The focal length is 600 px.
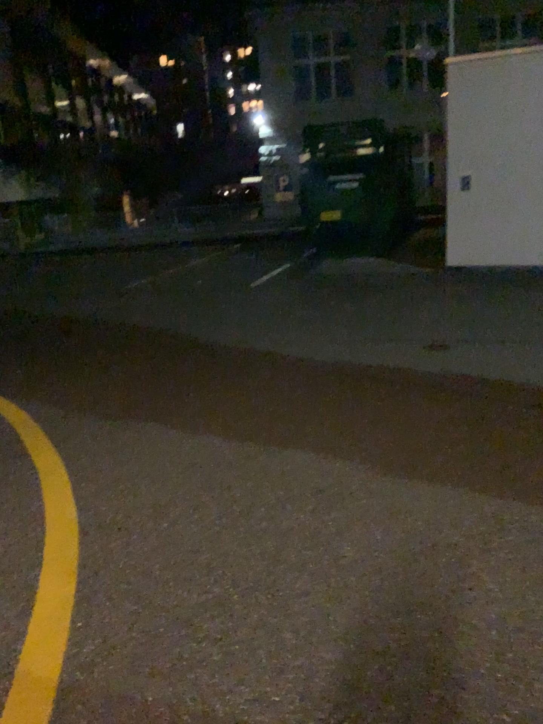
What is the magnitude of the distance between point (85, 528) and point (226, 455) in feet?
3.36

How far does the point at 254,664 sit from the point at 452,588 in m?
0.83

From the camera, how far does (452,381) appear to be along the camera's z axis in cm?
486

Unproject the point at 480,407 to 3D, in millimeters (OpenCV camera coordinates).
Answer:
(1490, 377, 4270)

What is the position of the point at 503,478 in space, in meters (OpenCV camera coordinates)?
(1.24, 0.66, 3.21)

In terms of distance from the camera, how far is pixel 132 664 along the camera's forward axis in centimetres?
204

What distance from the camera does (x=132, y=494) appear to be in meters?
3.30

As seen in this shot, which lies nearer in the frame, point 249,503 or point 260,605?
point 260,605

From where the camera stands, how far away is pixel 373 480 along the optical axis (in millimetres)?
3283

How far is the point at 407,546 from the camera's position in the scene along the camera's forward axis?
2633mm

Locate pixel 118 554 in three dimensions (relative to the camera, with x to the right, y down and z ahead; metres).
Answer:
(-0.68, 0.90, 2.72)

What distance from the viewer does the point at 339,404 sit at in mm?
4539

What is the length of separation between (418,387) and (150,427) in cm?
212

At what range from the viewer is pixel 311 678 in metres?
1.93

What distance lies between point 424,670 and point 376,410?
8.31 feet

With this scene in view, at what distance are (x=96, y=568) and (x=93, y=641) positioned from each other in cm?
48

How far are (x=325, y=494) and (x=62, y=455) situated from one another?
72.0 inches

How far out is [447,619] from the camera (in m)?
2.15

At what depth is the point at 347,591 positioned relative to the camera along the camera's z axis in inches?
92.6
